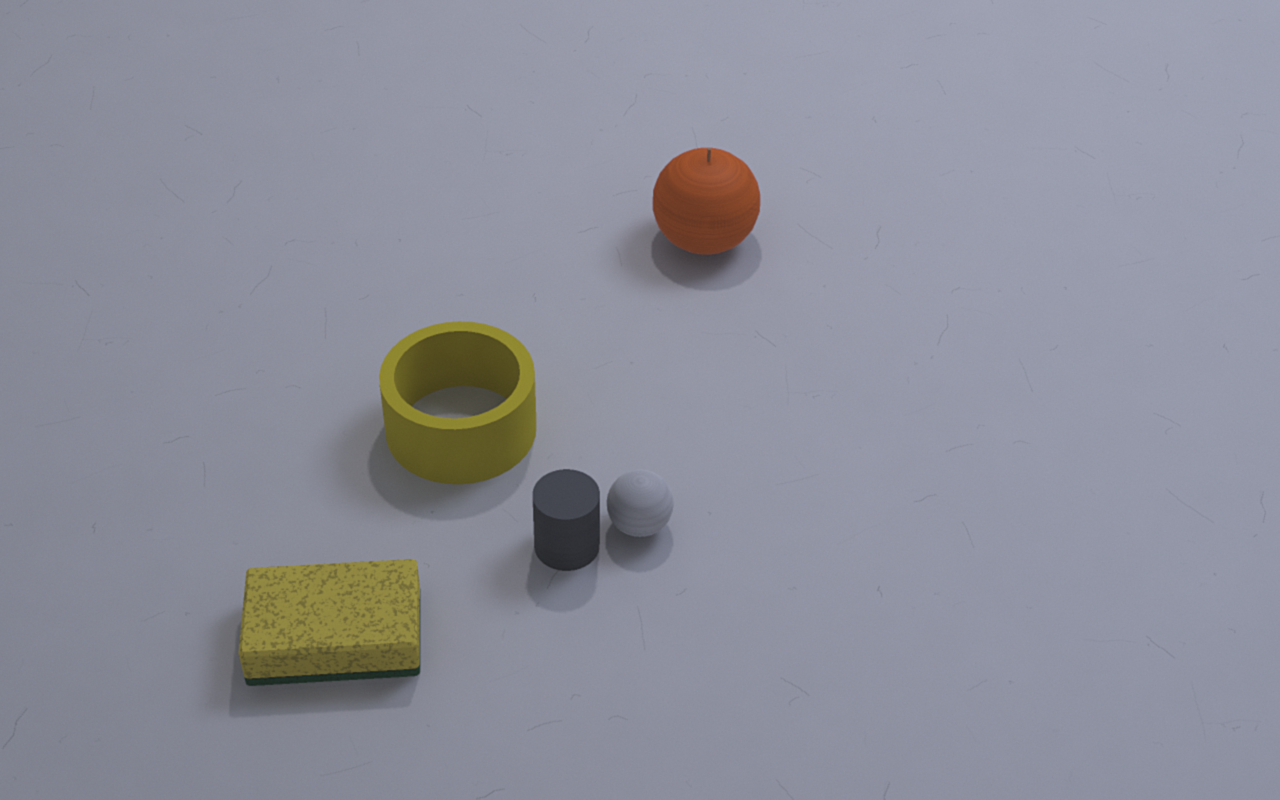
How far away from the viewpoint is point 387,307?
1.164m

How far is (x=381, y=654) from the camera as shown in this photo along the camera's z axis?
3.066ft

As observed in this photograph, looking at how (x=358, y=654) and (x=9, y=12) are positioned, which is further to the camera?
(x=9, y=12)

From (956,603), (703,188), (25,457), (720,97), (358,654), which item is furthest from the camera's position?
(720,97)

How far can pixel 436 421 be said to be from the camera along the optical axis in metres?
1.023

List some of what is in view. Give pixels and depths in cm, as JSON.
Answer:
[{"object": "ball", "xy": [640, 503], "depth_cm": 99.9}]

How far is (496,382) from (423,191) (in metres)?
0.215

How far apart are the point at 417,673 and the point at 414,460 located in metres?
0.150

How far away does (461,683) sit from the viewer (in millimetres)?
949

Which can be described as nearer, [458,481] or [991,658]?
[991,658]

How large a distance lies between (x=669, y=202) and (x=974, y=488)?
0.933 ft

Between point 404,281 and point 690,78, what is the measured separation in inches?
12.44

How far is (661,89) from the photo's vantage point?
4.423 ft

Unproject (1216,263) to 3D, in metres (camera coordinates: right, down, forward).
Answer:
(0.402, -0.095, 1.213)

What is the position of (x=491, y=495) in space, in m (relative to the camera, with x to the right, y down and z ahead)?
(-0.089, 0.057, 1.047)

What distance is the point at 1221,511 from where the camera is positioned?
41.30 inches

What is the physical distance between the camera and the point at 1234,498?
3.467 ft

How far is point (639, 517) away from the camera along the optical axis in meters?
1.000
